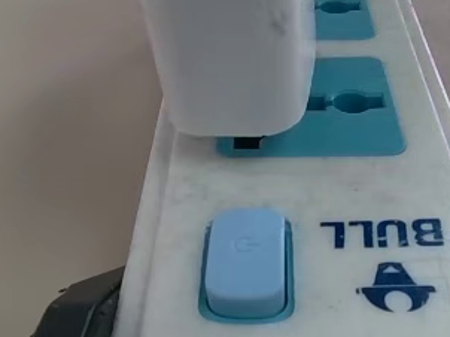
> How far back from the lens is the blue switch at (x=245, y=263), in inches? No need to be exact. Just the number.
3
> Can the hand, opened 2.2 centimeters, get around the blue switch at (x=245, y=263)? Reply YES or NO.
YES
